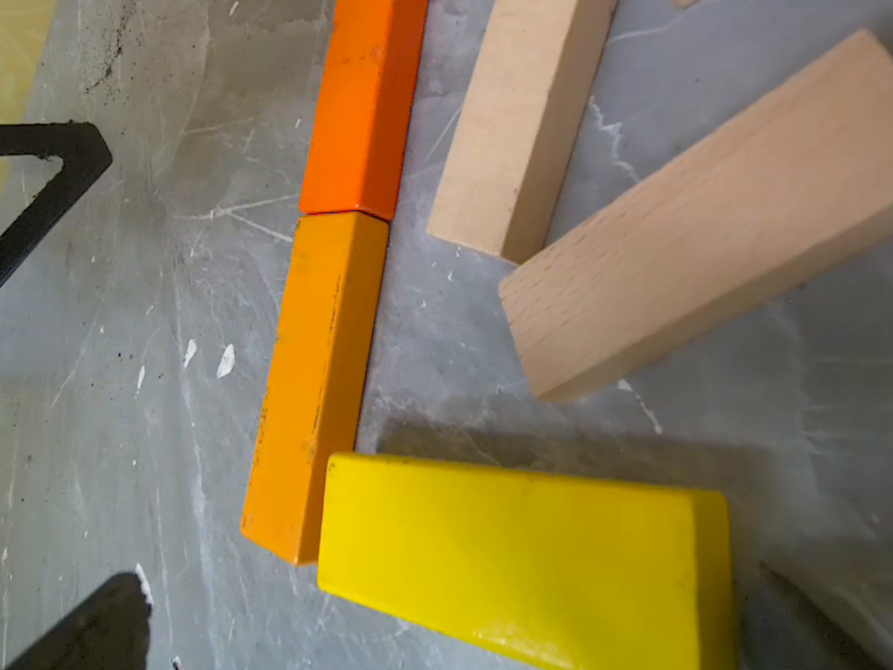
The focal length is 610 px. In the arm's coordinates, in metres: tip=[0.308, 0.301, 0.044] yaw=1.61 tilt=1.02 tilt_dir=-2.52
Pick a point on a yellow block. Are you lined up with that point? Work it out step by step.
Yellow block: at (524, 562)
Spot straight below the gripper: (518, 593)
Error right in the picture ≈ 0.001 m
Error up in the picture ≈ 0.005 m
Picture right, in the arm's axes = (cos(yaw), sin(yaw)) = (cos(1.61), sin(1.61)) = (-0.039, 0.999)
Picture up, in the arm's axes = (-sin(yaw), cos(yaw)) = (-0.999, -0.039)
Move = error right · picture right + error up · picture up = 0.001 · (-0.039, 0.999) + 0.005 · (-0.999, -0.039) = (-0.005, 0.001) m
New position = tip + move = (0.308, 0.301) + (-0.005, 0.001) = (0.303, 0.302) m
Distance to move = √((-0.005)² + 0.001²) = 0.005 m
Lined up (within 0.02 m)? 0.005 < 0.02, so yes
